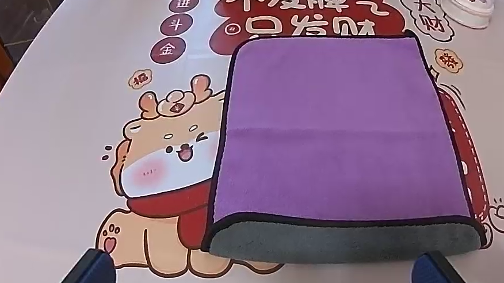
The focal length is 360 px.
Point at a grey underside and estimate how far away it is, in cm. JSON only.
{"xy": [250, 239], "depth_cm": 32.9}
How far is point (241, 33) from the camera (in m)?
0.536
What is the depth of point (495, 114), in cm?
43.0
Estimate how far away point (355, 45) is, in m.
0.504
